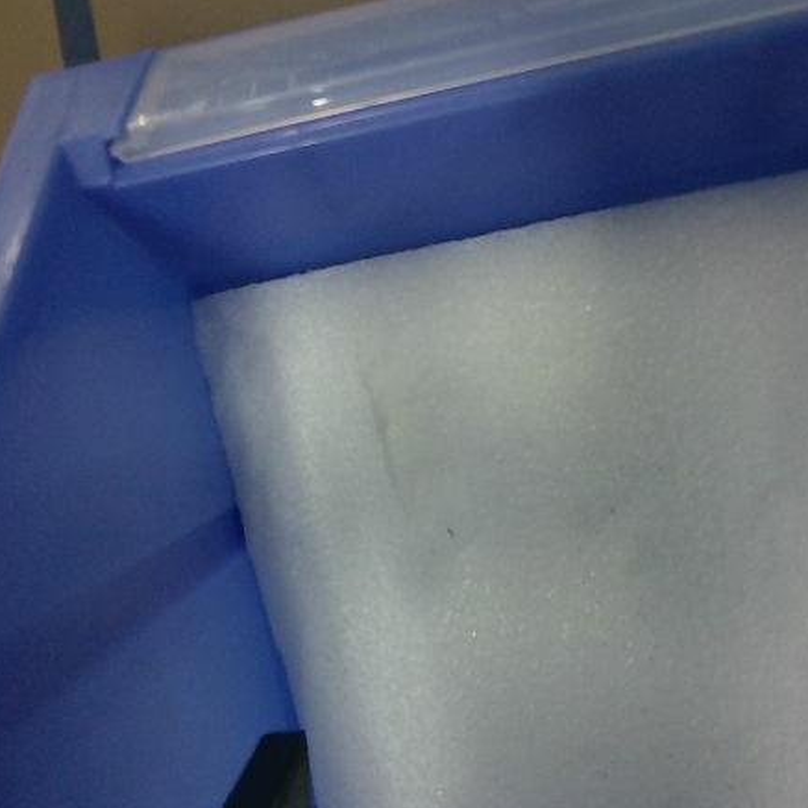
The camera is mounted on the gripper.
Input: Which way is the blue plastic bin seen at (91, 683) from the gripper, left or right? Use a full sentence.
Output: Measured against the claw, the blue plastic bin seen at (91, 683) lies left.
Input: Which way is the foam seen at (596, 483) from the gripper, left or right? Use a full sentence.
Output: Measured against the claw, the foam seen at (596, 483) lies right.
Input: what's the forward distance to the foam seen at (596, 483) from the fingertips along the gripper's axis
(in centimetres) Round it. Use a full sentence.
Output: The forward offset of the foam seen at (596, 483) from the gripper's fingertips along the gripper's axis is 6cm.
